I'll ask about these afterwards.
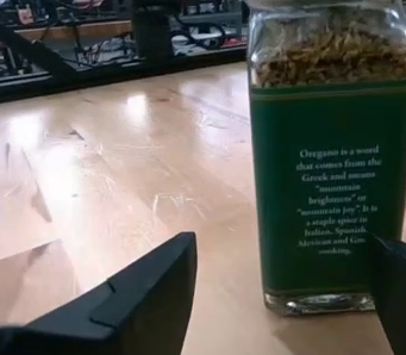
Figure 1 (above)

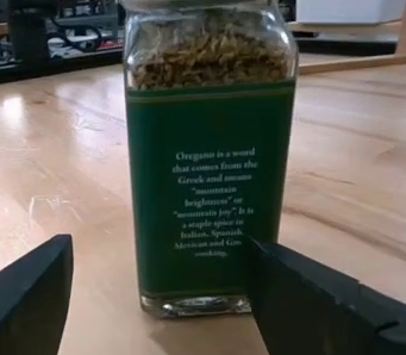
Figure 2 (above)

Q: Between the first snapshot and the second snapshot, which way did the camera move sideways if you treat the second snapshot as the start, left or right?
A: left
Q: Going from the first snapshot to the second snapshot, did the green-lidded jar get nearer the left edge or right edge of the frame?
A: left edge
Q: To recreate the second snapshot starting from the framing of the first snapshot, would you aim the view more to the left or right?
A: right
